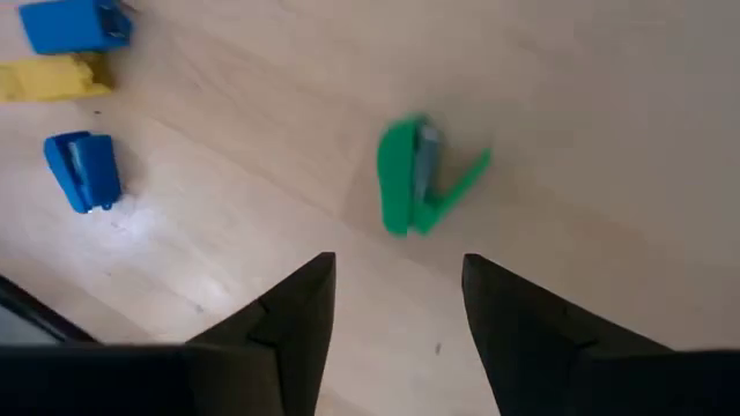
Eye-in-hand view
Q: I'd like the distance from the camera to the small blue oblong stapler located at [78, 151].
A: In camera coordinates, the small blue oblong stapler located at [78, 151] has a depth of 17.2 cm.
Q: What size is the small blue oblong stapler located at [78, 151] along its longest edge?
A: At its longest, the small blue oblong stapler located at [78, 151] measures roughly 3.8 cm.
